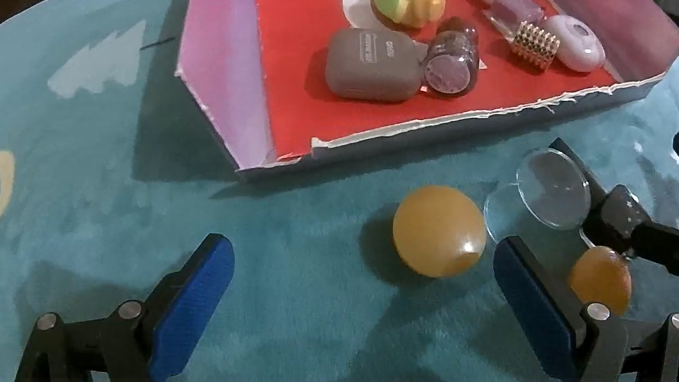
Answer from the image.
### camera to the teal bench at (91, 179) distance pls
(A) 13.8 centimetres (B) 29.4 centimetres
(A) 13.8 centimetres

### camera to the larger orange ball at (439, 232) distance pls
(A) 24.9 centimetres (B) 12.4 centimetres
(B) 12.4 centimetres

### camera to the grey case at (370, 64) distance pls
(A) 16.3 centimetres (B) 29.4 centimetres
(A) 16.3 centimetres

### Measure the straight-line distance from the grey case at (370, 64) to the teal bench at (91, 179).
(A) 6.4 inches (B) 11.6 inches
(A) 6.4 inches

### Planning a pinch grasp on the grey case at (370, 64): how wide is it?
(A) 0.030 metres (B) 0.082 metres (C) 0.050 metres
(C) 0.050 metres

